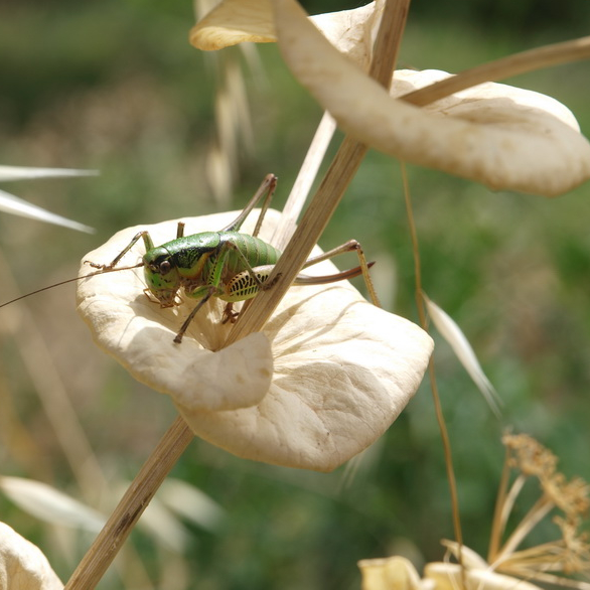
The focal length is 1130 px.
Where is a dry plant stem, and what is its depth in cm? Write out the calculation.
Location: (433, 372)
Opposite edges: (400, 166), (463, 574)
Size in the image = √((463 − 400)² + (574 − 166)²) = 413 px
Actual size ≈ 6.8 cm
Depth = focal length × actual size ÷ size in the image = 1130 × 6.8 ÷ 413 = 18.6 cm
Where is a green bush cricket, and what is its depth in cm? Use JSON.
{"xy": [205, 267], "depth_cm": 20.0}
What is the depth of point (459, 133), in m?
0.14
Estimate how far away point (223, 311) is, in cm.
20.5
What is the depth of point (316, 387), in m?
0.17
